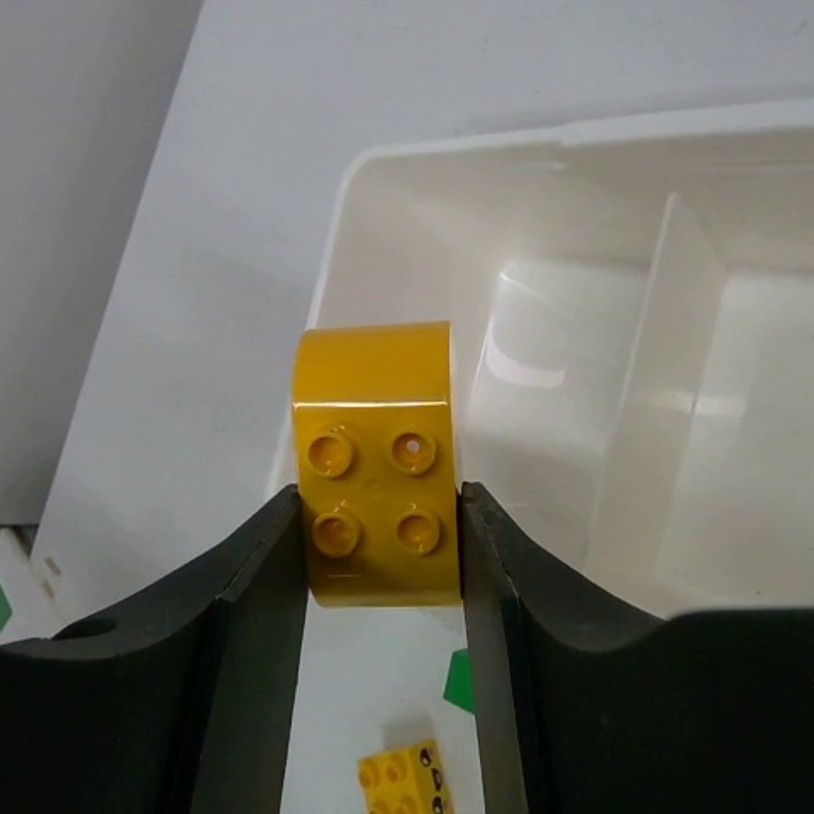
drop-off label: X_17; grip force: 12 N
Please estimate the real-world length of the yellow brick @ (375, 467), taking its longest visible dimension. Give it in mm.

I'd guess 57 mm.

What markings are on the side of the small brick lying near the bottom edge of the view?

Black printed eye-like shapes

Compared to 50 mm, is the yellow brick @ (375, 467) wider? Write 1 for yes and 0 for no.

0

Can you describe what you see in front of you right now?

My black gripper is holding a yellow toy brick with studs near a white divided container, with another yellow brick and bits of green on the pale surface below.

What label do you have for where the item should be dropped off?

The drop-off label is X_17.

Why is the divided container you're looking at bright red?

It isn't red; it's white.

